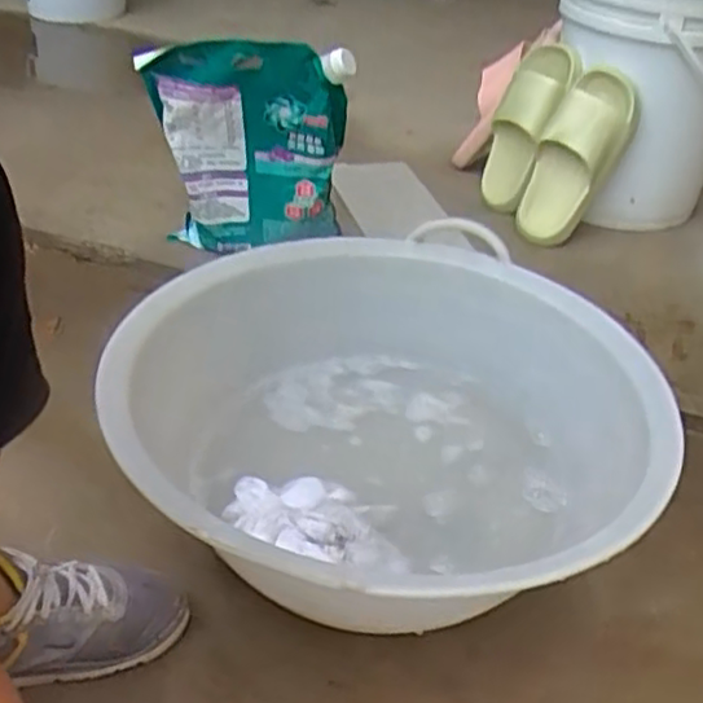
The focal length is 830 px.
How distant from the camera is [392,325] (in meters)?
1.041

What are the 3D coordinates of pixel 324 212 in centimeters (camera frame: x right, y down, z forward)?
(-3.8, -19.5, 116.1)

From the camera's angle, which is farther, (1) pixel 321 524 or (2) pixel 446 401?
(2) pixel 446 401

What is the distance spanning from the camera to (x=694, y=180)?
133.8 cm

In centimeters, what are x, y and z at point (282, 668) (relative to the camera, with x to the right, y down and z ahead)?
(-5.9, 27.4, 71.8)

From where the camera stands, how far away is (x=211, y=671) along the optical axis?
2.331 ft

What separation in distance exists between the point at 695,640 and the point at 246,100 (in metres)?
0.795

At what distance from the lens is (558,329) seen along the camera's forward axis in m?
0.949

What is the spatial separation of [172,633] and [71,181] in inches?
35.73

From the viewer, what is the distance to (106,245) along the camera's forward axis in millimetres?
1234

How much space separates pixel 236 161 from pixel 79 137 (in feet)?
1.724

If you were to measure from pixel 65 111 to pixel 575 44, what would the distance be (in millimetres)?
961

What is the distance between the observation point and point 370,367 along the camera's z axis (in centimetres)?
103.5

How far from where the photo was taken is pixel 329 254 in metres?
1.027

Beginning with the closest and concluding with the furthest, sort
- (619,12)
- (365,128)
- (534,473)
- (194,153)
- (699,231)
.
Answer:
(534,473), (194,153), (619,12), (699,231), (365,128)

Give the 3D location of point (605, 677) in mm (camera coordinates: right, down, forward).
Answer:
(221, 284, 723)

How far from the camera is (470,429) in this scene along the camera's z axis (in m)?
0.951

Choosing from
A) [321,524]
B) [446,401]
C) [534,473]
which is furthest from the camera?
[446,401]

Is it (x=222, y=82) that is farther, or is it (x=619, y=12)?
(x=619, y=12)

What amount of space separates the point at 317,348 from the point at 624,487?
40.1 centimetres

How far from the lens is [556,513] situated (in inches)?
33.10

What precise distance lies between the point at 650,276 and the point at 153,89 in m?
0.779

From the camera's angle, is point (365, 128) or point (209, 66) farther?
point (365, 128)
